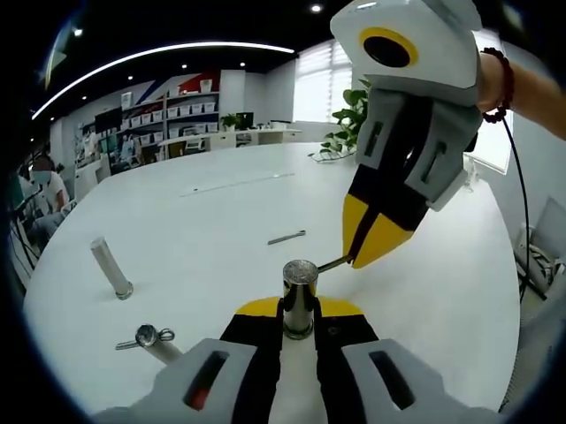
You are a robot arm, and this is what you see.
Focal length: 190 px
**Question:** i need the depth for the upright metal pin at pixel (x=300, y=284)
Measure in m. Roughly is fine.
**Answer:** 0.1 m

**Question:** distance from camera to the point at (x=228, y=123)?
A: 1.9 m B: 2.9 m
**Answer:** B

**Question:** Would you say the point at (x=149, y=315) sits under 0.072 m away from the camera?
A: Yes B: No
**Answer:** B

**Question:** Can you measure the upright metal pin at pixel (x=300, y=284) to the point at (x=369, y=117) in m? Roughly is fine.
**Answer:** 0.1 m

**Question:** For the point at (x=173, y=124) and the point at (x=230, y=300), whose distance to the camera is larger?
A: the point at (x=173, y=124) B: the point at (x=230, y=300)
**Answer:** A

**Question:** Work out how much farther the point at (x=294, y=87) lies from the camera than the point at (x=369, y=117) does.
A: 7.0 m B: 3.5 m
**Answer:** B

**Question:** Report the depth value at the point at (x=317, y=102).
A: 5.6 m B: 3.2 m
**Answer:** B

